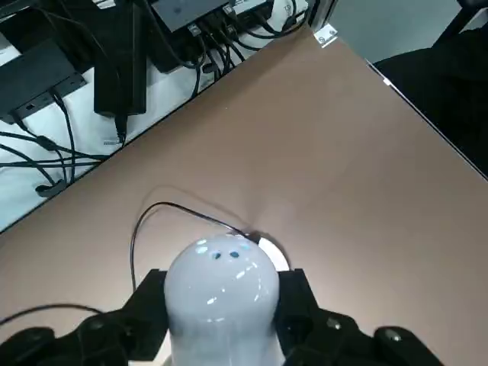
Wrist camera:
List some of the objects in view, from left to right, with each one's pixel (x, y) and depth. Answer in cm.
- black cable: [11, 318]; 43.4 cm
- black cable: [35, 164]; 44.9 cm
- black cable: [57, 99]; 52.5 cm
- black power adapter: [120, 63]; 49.3 cm
- black cable: [210, 219]; 49.4 cm
- black cable: [217, 72]; 56.3 cm
- black cable: [232, 17]; 54.2 cm

